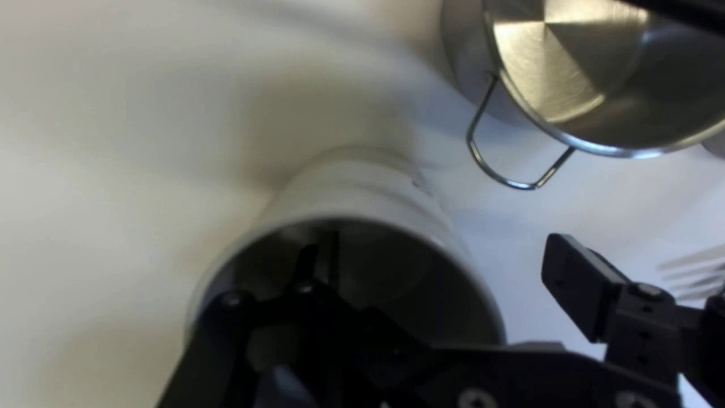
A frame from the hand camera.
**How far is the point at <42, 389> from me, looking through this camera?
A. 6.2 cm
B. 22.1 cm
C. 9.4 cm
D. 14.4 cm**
B. 22.1 cm

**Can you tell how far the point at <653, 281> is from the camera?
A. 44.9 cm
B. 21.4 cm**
B. 21.4 cm

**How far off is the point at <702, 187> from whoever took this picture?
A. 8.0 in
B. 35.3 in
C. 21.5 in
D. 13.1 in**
A. 8.0 in

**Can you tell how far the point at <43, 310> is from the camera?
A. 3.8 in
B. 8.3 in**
B. 8.3 in

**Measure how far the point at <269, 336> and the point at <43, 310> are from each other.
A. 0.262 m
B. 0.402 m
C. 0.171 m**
C. 0.171 m

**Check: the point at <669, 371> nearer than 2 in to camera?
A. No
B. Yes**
A. No

